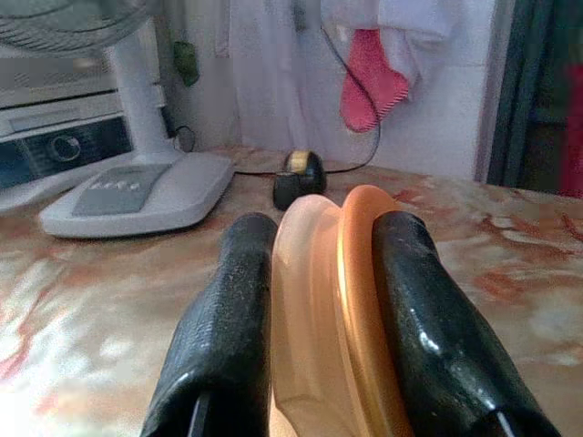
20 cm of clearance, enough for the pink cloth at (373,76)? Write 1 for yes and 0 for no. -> 1
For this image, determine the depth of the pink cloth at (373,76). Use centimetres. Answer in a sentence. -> The camera is separated from the pink cloth at (373,76) by 61.9 cm.
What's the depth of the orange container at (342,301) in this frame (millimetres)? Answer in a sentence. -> In camera coordinates, the orange container at (342,301) has a depth of 74 mm.
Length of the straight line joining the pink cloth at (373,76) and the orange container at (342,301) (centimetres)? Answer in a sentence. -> The segment joining the pink cloth at (373,76) and the orange container at (342,301) has a length of 61.5 cm.
